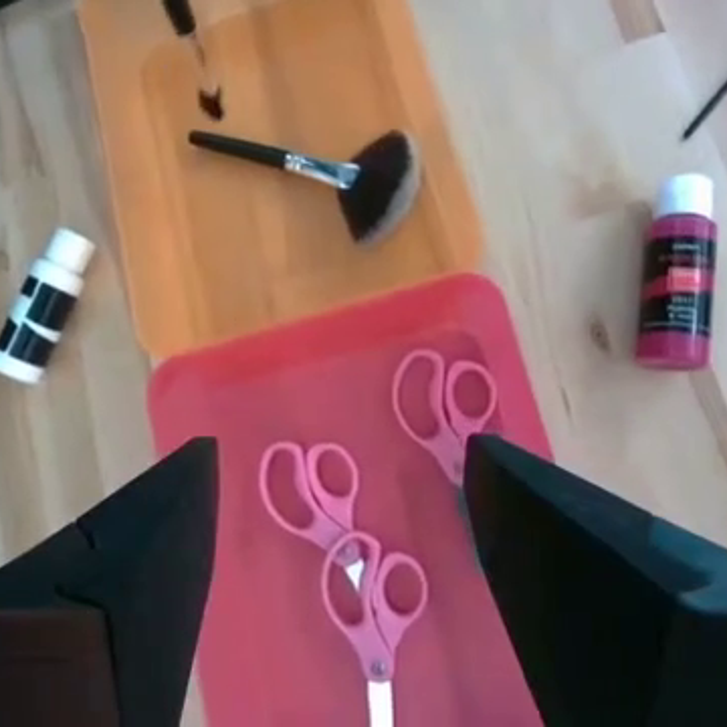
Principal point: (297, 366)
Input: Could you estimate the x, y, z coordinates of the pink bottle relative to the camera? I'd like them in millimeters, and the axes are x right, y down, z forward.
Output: [192, -43, 325]
